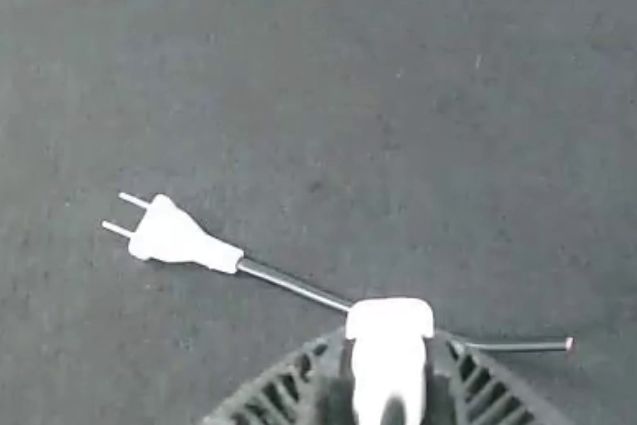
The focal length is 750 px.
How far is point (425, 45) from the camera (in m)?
0.292
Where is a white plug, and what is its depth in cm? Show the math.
Position in the image: (167, 236)
Endpoints: (158, 259), (189, 216)
Apparent size = √((189 - 158)² + (259 - 216)²) = 53 px
Physical size ≈ 2.0 cm
Depth = focal length × physical size / apparent size = 750 × 2.0 / 53 = 28.3 cm
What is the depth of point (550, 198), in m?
0.262
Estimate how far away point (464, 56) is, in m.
0.287
